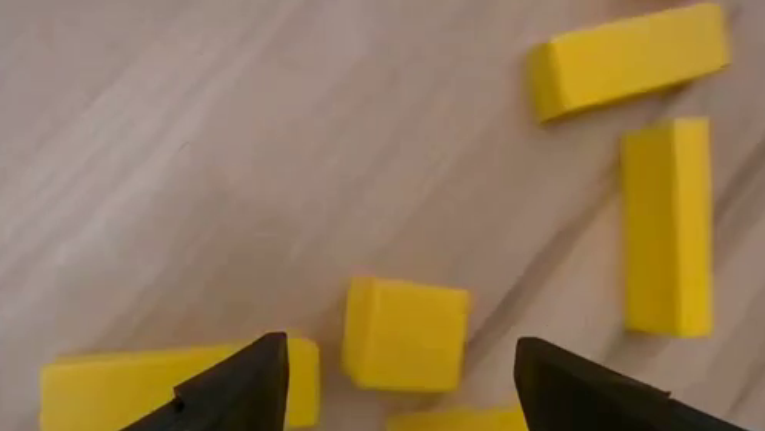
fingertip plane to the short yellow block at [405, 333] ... 3 cm
